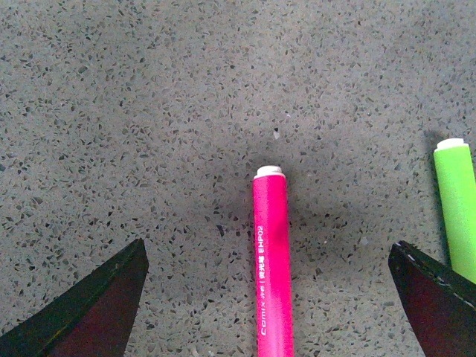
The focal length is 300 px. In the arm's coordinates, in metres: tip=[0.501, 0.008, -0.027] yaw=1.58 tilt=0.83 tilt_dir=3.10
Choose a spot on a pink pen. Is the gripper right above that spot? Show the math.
Pink pen: pixel (271, 230)
Where the gripper would land: (251, 254)
Offset right in the picture ≈ 0.008 m
Offset up in the picture ≈ 0.010 m
Picture right, in the arm's axes = (cos(yaw), sin(yaw)) = (cos(1.58), sin(1.58)) = (-0.009, 1.000)
Picture up, in the arm's axes = (-sin(yaw), cos(yaw)) = (-1.000, -0.009)
Move = offset right * picture right + offset up * picture up = 0.008 * (-0.009, 1.000) + 0.010 * (-1.000, -0.009) = (-0.010, 0.008) m
Target = tip + move = (0.501, 0.008) + (-0.010, 0.008) = (0.491, 0.016) m
Length of the move = sqrt((-0.010)^2 + 0.008^2) = 0.013 m
Lined up (within 0.02 m)? 0.013 < 0.02, so yes
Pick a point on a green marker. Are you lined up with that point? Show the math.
Green marker: pixel (455, 172)
Where the gripper would land: (251, 254)
Offset right in the picture ≈ 0.098 m
Offset up in the picture ≈ 0.040 m
Picture right, in the arm's axes = (cos(yaw), sin(yaw)) = (cos(1.58), sin(1.58)) = (-0.009, 1.000)
Picture up, in the arm's axes = (-sin(yaw), cos(yaw)) = (-1.000, -0.009)
Move = offset right * picture right + offset up * picture up = 0.098 * (-0.009, 1.000) + 0.040 * (-1.000, -0.009) = (-0.041, 0.098) m
Target = tip + move = (0.501, 0.008) + (-0.041, 0.098) = (0.460, 0.106) m
Length of the move = sqrt((-0.041)^2 + 0.098^2) = 0.106 m
Lined up (within 0.02 m)? 0.106 >= 0.02, so no
